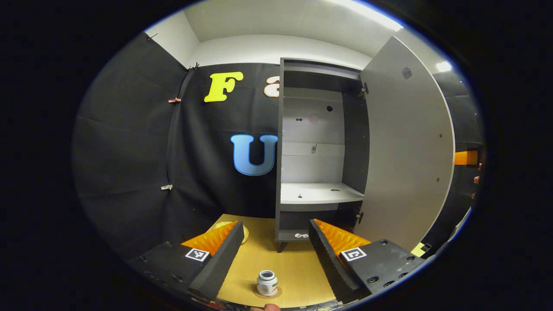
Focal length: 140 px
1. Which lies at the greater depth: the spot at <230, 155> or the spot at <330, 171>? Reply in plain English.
Of the spot at <230, 155> and the spot at <330, 171>, the one with the larger depth is the spot at <230, 155>.
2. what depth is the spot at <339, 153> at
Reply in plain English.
The distance from the camera to the spot at <339, 153> is 29.1 in.
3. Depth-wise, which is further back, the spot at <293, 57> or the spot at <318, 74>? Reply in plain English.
Ranking the spot at <293, 57> and the spot at <318, 74> by depth, the farther comes out as the spot at <293, 57>.
